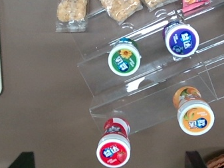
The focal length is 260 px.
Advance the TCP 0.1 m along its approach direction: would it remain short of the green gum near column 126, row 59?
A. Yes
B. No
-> A
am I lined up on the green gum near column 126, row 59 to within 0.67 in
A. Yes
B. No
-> B
